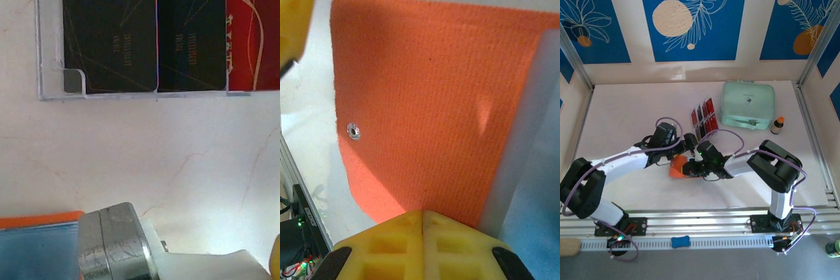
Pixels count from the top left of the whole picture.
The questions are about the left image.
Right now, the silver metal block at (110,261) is 1.1 centimeters from the gripper tips.
